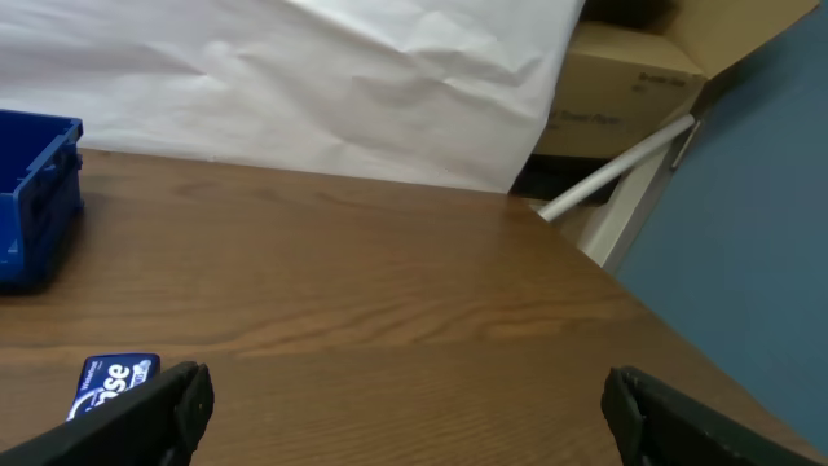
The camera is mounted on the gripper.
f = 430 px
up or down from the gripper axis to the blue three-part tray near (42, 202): Down
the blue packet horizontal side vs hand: Left
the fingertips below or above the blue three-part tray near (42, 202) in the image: Below
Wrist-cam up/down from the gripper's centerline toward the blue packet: Down
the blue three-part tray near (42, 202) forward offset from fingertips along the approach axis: 20.6 centimetres
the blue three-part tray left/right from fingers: Left by 27.6 centimetres
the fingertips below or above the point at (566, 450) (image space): Above
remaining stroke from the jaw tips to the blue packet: 10.3 centimetres
